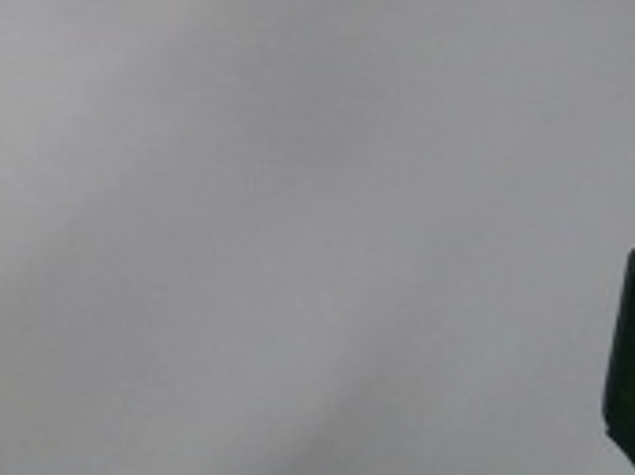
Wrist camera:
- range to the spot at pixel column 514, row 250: 0.182m
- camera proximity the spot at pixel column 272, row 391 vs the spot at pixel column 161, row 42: The spot at pixel column 272, row 391
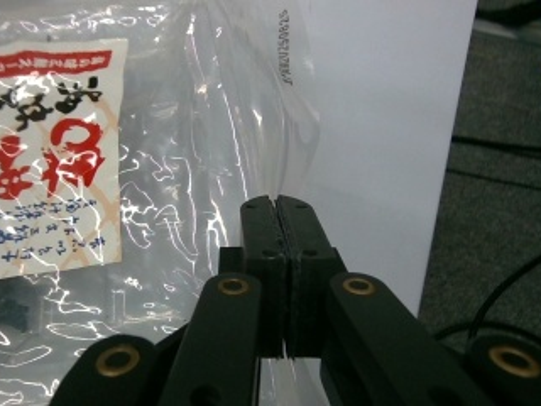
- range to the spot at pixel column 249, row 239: 0.086m
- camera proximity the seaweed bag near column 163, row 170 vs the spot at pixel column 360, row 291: The spot at pixel column 360, row 291
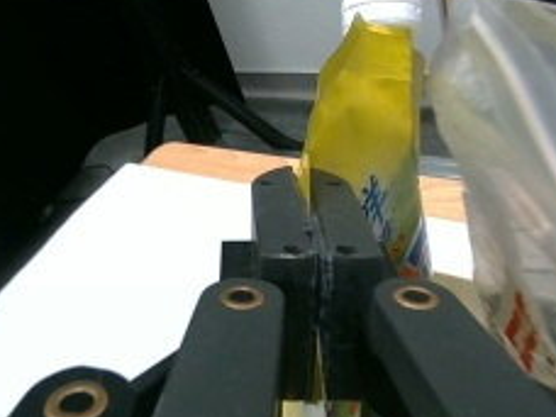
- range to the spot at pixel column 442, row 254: 0.387m
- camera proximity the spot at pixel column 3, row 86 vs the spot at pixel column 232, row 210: The spot at pixel column 232, row 210
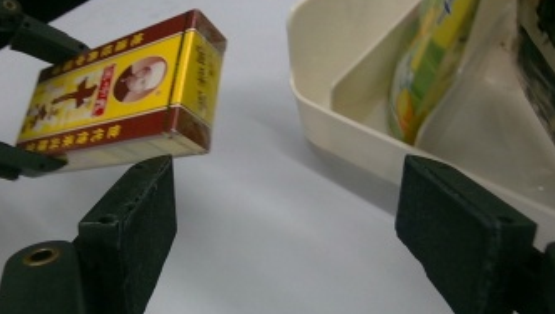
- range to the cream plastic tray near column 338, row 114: 0.207m
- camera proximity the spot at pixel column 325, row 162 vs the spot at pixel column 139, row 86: The spot at pixel column 139, row 86
